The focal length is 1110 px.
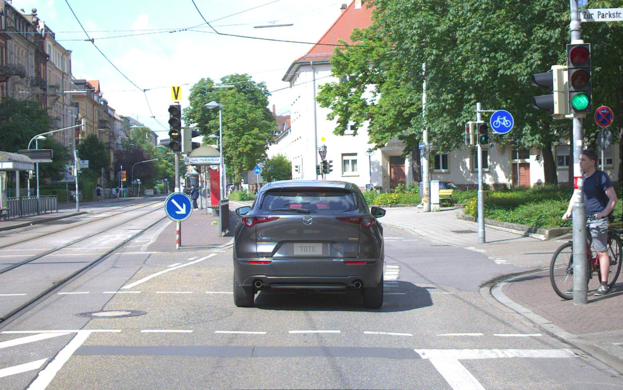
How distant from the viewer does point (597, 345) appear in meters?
10.0

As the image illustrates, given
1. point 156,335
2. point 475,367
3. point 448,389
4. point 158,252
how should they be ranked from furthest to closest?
point 158,252, point 156,335, point 475,367, point 448,389

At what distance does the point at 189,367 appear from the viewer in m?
9.03

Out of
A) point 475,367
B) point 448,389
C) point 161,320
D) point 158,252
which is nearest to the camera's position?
point 448,389

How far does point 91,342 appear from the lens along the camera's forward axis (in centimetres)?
1034

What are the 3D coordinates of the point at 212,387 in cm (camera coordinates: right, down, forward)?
(-72, 144, 822)

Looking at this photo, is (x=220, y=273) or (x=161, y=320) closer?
(x=161, y=320)

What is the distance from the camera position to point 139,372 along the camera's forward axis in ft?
28.5

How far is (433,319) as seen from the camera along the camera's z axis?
1231cm

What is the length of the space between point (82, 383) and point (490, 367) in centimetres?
336

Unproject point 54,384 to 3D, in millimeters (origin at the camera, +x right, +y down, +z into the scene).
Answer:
(-1883, 1420, 8215)

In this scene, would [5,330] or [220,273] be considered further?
[220,273]

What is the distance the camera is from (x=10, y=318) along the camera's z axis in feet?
40.9

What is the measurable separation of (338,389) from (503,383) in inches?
52.6

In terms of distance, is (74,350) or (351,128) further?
(351,128)

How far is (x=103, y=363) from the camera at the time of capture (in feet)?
30.1

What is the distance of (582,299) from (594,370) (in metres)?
4.57

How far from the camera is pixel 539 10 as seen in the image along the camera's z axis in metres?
30.8

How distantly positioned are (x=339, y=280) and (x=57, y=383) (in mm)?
4708

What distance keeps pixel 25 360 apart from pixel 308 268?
12.6ft

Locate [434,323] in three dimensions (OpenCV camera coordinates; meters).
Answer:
(1.35, 1.42, 12.00)

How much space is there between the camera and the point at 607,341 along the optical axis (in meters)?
10.4

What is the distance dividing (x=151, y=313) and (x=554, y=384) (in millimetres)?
5478
